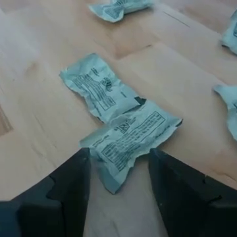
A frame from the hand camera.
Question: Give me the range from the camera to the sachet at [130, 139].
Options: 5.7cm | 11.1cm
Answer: 11.1cm

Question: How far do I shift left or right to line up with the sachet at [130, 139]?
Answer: Right by 0.5cm.

